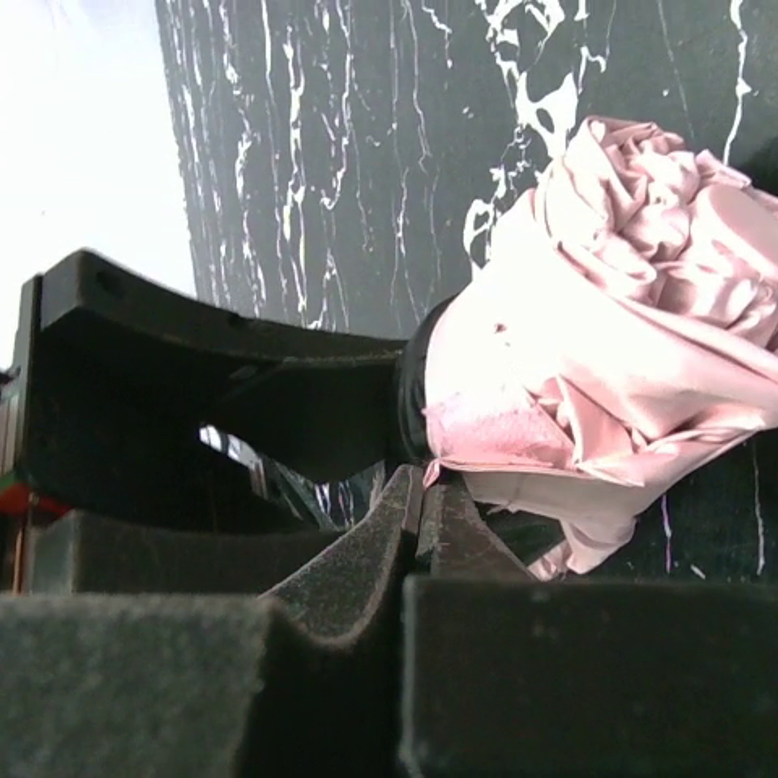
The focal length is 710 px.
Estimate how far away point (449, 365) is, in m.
0.153
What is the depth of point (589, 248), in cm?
11.9
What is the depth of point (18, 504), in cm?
12.9
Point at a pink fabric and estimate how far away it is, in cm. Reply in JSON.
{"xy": [639, 339], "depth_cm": 11.6}
